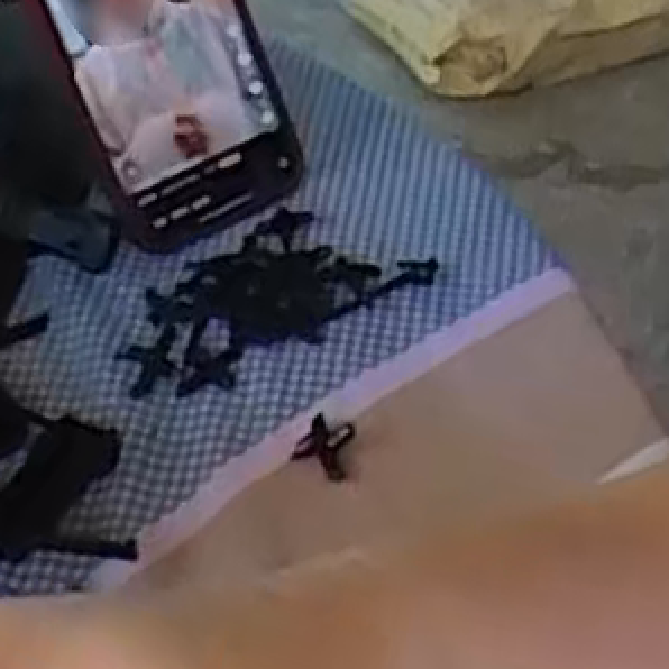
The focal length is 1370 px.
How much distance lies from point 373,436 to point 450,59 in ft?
5.547

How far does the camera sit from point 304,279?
19.25 inches

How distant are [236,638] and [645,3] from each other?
1929mm

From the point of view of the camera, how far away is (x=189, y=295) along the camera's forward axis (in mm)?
492

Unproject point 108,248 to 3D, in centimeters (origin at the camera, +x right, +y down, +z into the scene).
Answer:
(-8.2, -3.2, 51.2)

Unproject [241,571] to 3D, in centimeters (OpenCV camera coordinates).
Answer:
(-2.6, 6.6, 39.1)

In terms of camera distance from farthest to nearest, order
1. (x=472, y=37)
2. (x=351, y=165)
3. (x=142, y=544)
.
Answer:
1. (x=472, y=37)
2. (x=351, y=165)
3. (x=142, y=544)

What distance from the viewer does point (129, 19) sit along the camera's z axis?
0.506m

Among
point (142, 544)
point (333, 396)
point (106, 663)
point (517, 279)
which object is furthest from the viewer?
point (517, 279)

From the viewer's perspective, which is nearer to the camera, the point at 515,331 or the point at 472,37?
the point at 515,331

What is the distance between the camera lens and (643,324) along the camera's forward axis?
1603 millimetres

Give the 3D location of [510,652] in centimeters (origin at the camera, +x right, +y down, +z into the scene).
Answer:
(3.4, 6.1, 26.2)

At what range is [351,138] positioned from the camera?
0.555m

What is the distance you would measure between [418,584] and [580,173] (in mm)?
1761

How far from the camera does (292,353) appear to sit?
46.0cm

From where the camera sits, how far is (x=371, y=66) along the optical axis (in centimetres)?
227.5

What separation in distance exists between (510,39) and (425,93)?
0.560 ft

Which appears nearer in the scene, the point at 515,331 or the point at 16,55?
the point at 515,331

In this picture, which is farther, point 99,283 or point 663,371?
point 663,371

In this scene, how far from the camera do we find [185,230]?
1.715ft

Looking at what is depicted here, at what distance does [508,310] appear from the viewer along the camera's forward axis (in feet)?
1.530

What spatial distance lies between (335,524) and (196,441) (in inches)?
2.42

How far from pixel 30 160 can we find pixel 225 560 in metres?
0.242
